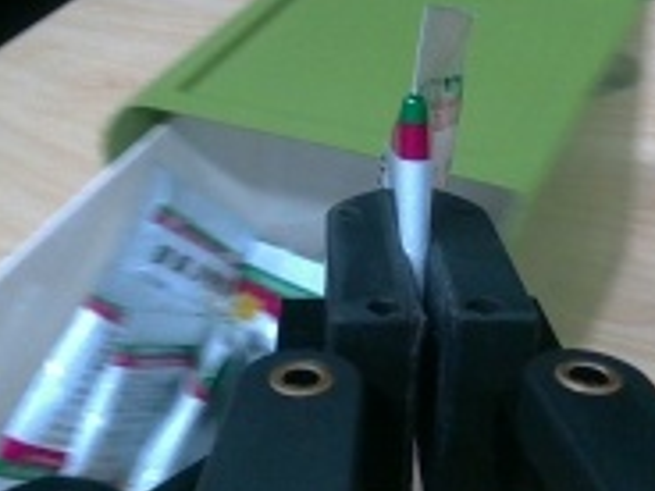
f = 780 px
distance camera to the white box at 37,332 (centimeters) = 24.0
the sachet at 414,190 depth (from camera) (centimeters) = 9.3
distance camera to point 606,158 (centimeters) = 25.5
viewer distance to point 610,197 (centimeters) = 27.6
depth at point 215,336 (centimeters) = 26.0
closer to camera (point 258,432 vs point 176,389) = point 258,432
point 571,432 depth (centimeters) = 6.5
